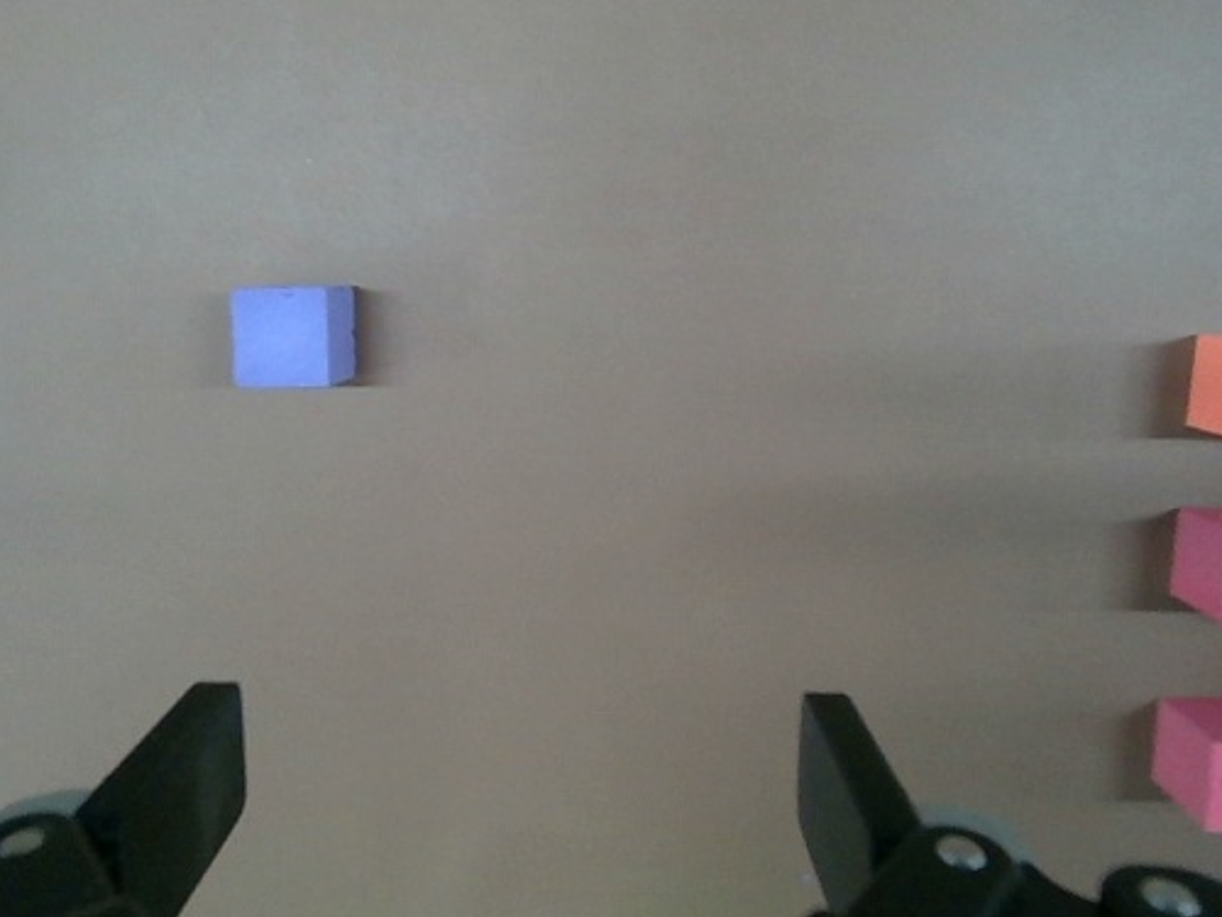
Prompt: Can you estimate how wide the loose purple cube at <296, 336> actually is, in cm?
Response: About 7.5cm.

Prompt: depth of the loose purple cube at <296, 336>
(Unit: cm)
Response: About 57.0cm.

